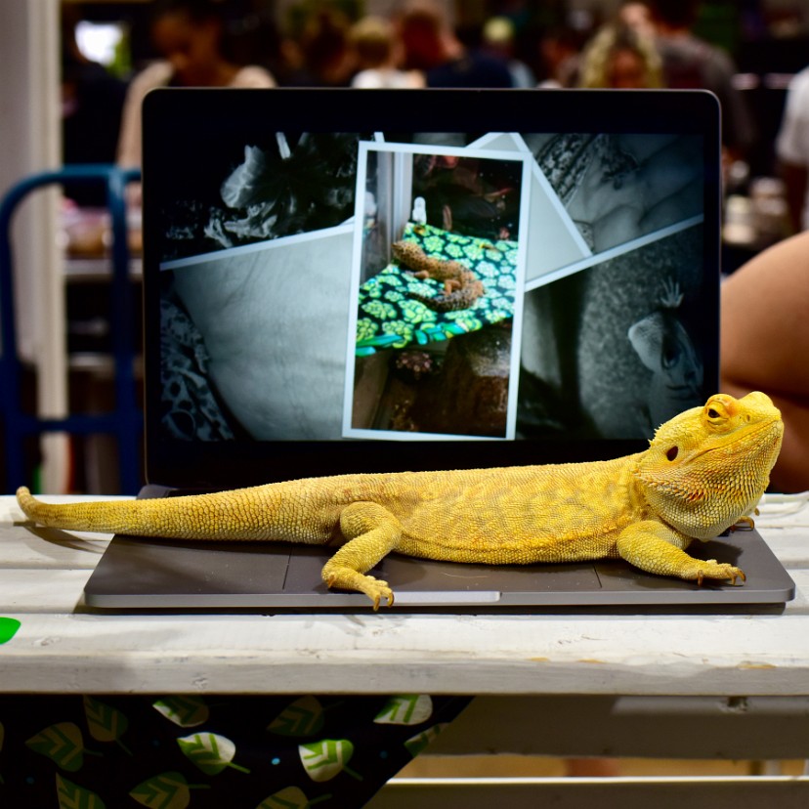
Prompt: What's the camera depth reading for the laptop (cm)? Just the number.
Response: 100.6

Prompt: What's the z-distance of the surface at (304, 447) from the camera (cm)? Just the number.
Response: 100.8

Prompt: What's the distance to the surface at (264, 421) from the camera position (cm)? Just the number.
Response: 100.6

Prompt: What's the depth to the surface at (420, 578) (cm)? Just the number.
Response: 88.1

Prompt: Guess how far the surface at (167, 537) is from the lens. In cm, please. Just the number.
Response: 92.2

